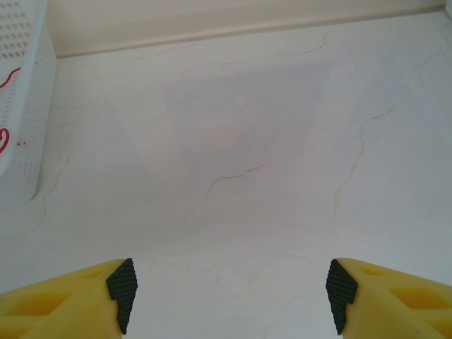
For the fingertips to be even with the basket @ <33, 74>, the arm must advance 27.8 cm.
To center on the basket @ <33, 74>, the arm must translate left.
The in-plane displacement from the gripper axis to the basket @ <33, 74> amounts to 23.7 cm to the left and 3.1 cm up.
